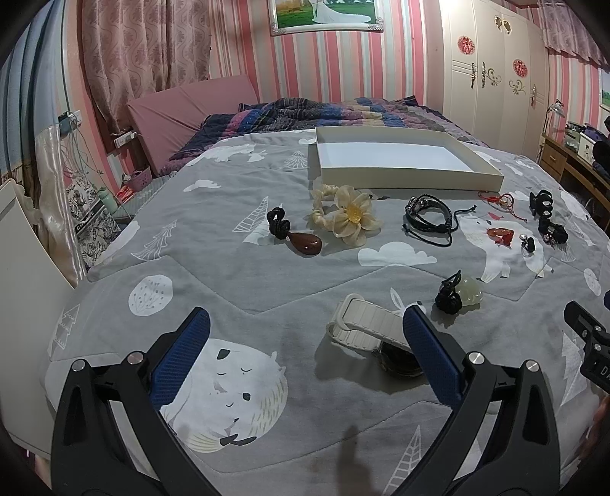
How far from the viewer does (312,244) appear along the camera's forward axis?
236 mm

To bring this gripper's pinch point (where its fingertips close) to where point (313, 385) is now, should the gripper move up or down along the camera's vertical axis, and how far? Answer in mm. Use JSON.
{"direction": "down", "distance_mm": 61}

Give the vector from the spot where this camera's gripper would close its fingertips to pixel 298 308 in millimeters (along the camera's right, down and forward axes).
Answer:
(-5, 18, 59)

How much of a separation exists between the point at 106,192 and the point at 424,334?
4.745 feet

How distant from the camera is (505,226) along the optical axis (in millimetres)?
238

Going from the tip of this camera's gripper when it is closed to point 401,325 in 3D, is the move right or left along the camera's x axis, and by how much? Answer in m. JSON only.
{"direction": "right", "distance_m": 0.063}

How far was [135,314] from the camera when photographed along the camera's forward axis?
0.186m

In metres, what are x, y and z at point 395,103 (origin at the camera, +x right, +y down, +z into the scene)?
(1.029, -1.583, 2.186)

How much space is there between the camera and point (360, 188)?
1.056ft

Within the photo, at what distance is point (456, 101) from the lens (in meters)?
1.737

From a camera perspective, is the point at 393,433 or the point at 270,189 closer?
the point at 393,433

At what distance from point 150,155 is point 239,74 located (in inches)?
77.67

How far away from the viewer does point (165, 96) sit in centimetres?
126.6

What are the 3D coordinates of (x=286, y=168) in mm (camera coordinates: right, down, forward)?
(-32, -130, 394)

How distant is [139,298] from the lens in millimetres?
201

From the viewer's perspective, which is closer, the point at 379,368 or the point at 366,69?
the point at 379,368

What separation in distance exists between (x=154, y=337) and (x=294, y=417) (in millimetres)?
139

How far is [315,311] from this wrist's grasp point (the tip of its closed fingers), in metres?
0.058

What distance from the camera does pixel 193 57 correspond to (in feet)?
4.739

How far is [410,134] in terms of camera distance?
46.8 centimetres

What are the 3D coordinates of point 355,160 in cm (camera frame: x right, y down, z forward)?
(9.1, -14.9, 40.2)

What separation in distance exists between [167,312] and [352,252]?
0.190 meters

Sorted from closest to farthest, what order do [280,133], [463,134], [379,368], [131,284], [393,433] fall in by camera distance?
[393,433] → [379,368] → [131,284] → [280,133] → [463,134]

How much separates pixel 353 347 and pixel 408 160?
1.229 ft

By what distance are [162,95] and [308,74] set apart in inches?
73.43

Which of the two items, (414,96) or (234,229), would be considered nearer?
(234,229)

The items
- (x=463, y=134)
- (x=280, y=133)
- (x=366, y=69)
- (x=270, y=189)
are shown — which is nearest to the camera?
(x=270, y=189)
